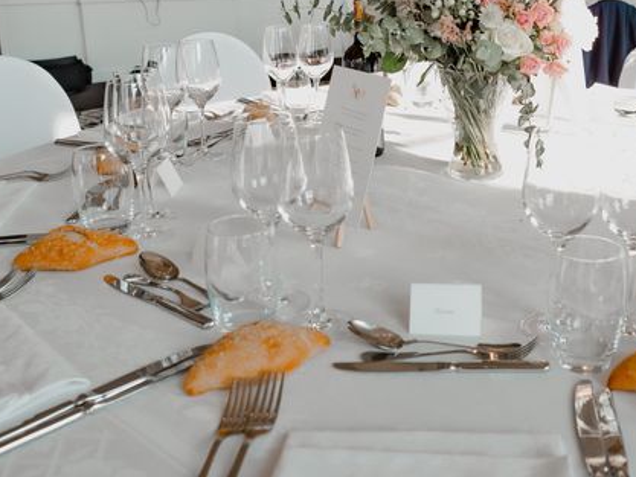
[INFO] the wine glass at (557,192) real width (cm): 7.4
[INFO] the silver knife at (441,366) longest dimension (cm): 19.5
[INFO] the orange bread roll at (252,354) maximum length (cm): 12.9
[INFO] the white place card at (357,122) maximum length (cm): 18.3
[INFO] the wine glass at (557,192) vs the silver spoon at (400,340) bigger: wine glass
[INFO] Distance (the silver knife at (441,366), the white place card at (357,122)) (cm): 38.1
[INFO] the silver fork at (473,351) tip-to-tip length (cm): 15.9
